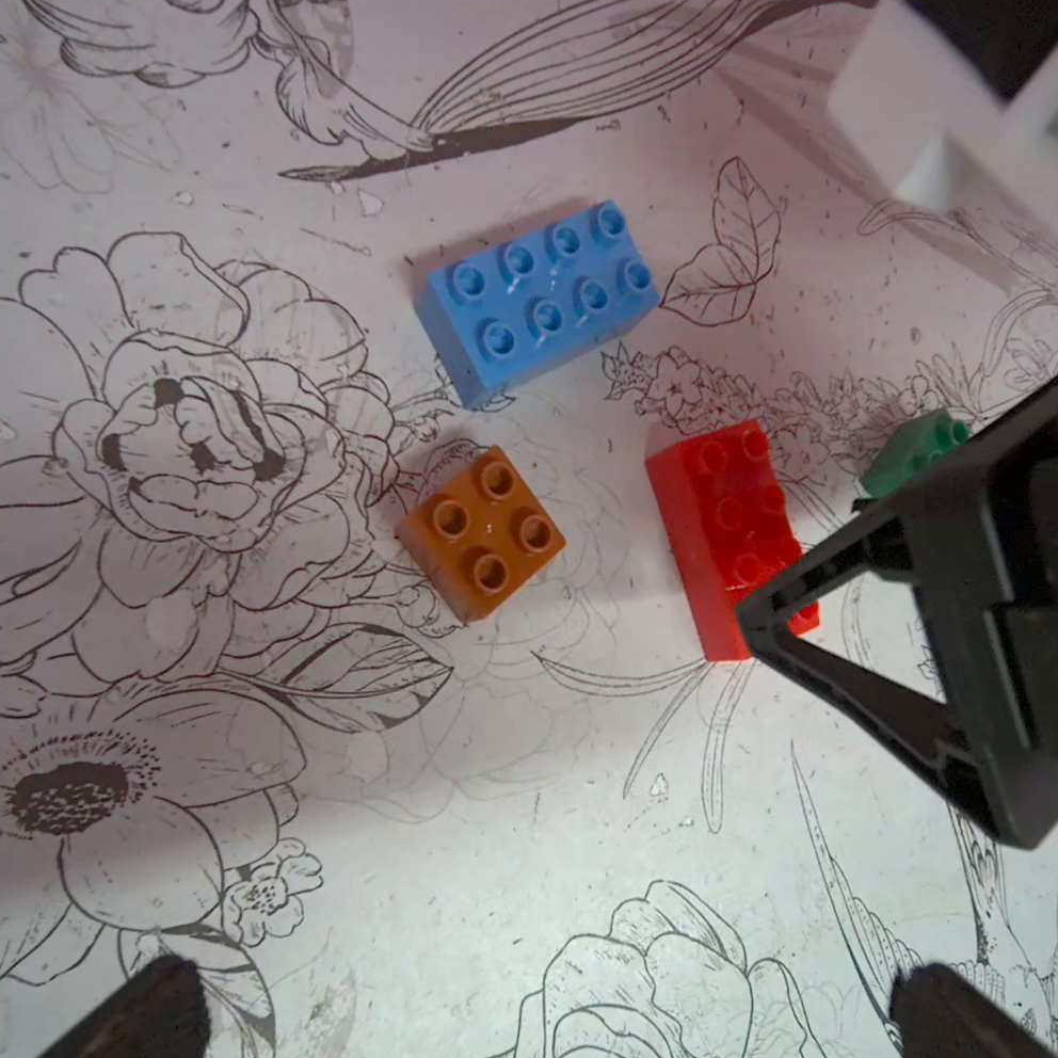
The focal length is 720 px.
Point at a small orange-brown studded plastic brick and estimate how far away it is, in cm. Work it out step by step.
Position in the image: (478, 534)
Edge pixels: (430, 579), (533, 496)
Size in pixels = √((533 − 430)² + (579 − 496)²) = 132 px
True size ≈ 3.4 cm
Depth = focal length × true size / size in pixels = 720 × 3.4 / 132 = 18.5 cm
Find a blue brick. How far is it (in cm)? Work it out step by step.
Position in the image: (542, 299)
Edge pixels: (437, 350), (636, 248)
Size in pixels = √((636 − 437)² + (350 − 248)²) = 224 px
True size ≈ 6.6 cm
Depth = focal length × true size / size in pixels = 720 × 6.6 / 224 = 21.2 cm
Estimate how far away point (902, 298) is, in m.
0.28
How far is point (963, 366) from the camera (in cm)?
28.6
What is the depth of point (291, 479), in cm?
19.0
